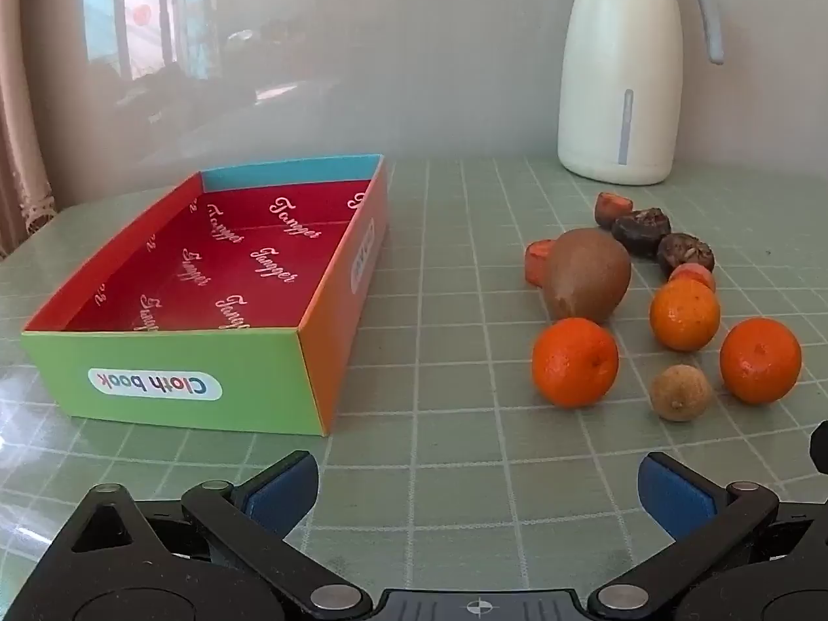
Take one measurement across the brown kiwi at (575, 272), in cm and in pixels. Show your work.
Real size ≈ 4.7 cm
Edge pixels: (544, 270), (630, 278)
Size in pixels = sqrt((630 - 544)^2 + (278 - 270)^2) = 86 px
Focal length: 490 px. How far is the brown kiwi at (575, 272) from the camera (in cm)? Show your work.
Depth = focal length * real size / size in pixels = 490 * 4.7 / 86 = 26.8 cm
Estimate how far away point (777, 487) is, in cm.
17.1
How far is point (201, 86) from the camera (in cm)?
47.8
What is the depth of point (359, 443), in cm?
19.8
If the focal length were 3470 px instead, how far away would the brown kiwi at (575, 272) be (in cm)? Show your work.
Depth = focal length * real size / size in pixels = 3470 * 4.7 / 86 = 189.6 cm
